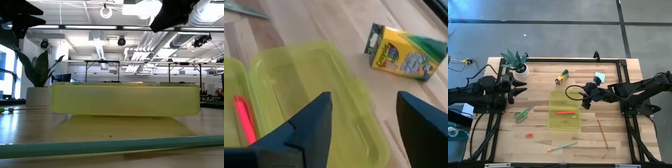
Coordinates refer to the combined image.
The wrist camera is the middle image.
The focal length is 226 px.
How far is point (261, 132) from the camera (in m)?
0.30
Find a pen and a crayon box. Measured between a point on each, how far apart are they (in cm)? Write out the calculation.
Pen: pixel (244, 118), depth ≈ 30.7 cm
Crayon box: pixel (406, 55), depth ≈ 34.4 cm
Difference across the image ≈ 24.7 cm
Depth difference = 34.4 - 30.7 = 3.7 cm
Distance = √(difference across the image² + depth difference²) = √(24.7² + 3.7²) = 25.0 cm
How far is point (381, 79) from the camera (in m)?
0.38
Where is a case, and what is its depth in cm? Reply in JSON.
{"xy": [279, 89], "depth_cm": 34.1}
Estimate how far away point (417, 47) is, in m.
0.33
